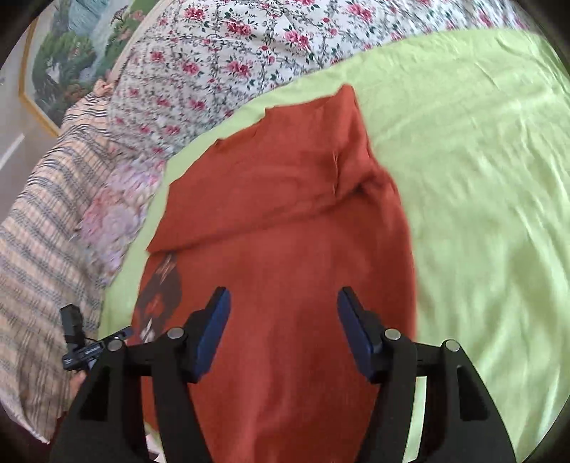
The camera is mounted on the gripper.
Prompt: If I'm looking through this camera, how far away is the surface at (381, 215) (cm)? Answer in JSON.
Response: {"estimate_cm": 16.5}

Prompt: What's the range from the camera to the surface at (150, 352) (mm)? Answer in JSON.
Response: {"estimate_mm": 65}

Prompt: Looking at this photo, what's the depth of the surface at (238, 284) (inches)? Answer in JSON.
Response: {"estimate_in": 9.3}

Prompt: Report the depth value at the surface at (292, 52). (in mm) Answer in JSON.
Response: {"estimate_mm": 318}

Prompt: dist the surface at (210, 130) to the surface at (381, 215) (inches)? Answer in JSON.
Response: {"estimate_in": 19.4}

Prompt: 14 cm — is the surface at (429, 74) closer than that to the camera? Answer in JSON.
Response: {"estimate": false}

